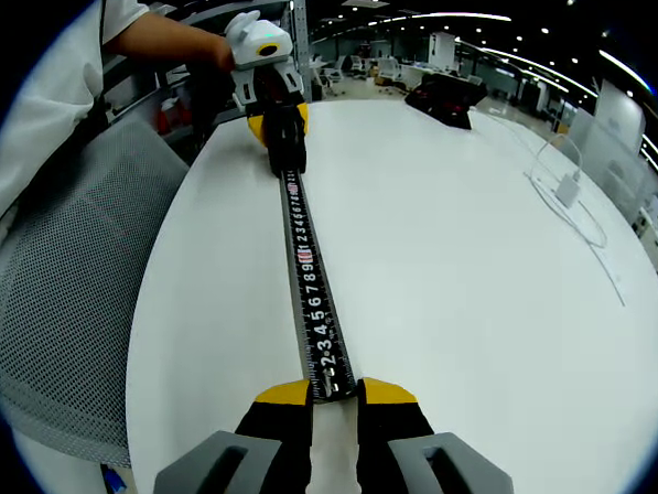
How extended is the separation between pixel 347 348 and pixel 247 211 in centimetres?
16.6

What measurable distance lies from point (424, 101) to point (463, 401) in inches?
25.17

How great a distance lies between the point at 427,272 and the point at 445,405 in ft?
0.324

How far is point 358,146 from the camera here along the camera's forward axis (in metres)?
0.310

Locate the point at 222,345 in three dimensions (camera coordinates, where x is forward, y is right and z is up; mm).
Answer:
(138, -74, -66)

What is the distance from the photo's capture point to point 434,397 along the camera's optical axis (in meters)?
0.109

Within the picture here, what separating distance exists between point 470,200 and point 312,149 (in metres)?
0.216

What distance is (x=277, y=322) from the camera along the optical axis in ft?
0.488

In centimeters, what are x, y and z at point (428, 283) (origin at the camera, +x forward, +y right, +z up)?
(16.2, 7.4, -2.7)

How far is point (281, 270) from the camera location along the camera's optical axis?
0.177m

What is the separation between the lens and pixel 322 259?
0.171 m

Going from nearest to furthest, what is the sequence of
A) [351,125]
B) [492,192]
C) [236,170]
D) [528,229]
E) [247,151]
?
[528,229]
[492,192]
[236,170]
[247,151]
[351,125]

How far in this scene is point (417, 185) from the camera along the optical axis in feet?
0.795

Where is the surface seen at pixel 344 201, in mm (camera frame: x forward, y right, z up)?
(228, 15, 45)

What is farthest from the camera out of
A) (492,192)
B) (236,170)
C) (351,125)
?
(351,125)

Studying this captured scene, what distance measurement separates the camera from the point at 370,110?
1.442ft

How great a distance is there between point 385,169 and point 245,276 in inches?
7.82

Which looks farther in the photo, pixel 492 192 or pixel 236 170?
pixel 236 170

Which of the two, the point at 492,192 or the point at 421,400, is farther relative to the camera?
the point at 492,192

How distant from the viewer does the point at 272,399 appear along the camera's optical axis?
7.5 cm

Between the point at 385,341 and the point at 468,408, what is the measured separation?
75 millimetres

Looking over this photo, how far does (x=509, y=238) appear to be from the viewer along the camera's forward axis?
18.8 centimetres

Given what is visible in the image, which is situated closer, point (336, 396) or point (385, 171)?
point (336, 396)
